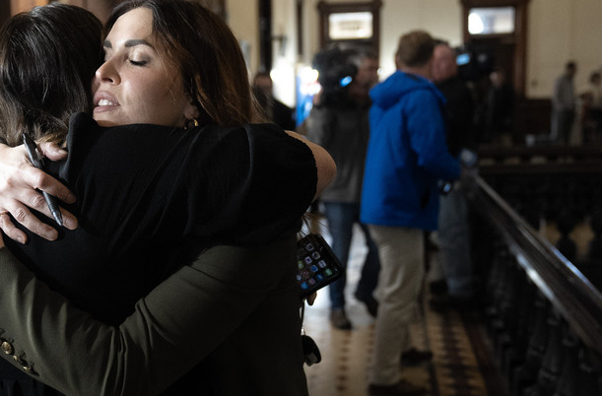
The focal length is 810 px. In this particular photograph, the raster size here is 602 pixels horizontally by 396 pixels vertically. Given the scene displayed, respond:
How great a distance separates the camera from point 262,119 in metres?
1.41

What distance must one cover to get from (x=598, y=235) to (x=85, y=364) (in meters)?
6.46

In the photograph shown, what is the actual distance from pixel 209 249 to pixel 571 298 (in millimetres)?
2087

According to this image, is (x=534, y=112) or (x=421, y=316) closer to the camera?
(x=421, y=316)

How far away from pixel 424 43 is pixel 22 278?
3242 mm

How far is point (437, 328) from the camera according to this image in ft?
17.7

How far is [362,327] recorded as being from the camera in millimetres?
5396

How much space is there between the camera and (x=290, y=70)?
520 inches

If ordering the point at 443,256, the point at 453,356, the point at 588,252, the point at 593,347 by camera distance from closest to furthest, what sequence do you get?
the point at 593,347 → the point at 453,356 → the point at 443,256 → the point at 588,252

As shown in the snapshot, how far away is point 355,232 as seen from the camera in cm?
955

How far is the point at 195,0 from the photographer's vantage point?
4.29 ft

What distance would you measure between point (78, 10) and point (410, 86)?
2.79m

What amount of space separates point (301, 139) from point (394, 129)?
2.70m

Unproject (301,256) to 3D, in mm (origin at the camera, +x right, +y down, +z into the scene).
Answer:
(2, 120, 1662)

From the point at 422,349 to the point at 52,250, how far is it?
4112 millimetres

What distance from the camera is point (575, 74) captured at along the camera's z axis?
18100 millimetres

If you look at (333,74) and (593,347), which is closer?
(593,347)

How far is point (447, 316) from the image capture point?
5672mm

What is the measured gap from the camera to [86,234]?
105 cm

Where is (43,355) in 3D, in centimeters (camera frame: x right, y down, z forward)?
(-33, 20, 102)

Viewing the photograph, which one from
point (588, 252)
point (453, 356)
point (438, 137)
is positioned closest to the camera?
point (438, 137)

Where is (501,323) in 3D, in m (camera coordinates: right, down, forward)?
(1.14, 0.72, 4.69)

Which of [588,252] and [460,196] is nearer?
[460,196]
